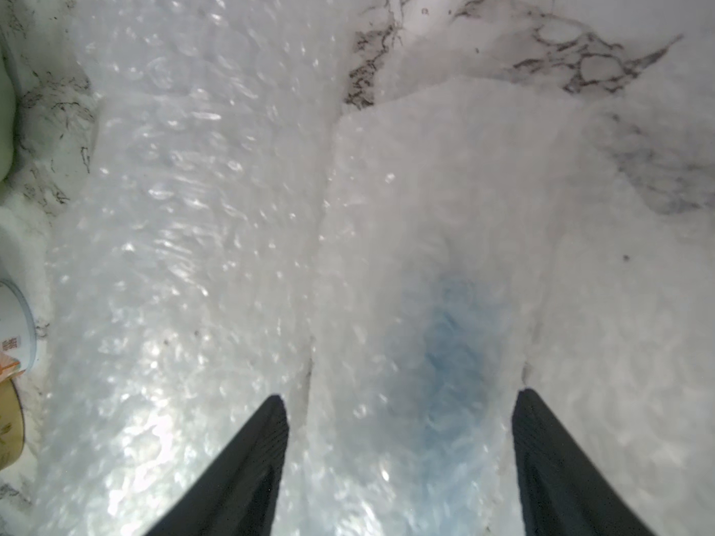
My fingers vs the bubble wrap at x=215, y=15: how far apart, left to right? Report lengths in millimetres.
Looks like 50 millimetres to the left.

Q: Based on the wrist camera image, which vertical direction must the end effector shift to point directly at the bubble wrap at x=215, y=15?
Shift up, then it points at the bubble wrap at x=215, y=15.

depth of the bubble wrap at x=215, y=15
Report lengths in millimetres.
Estimated at 99 millimetres.

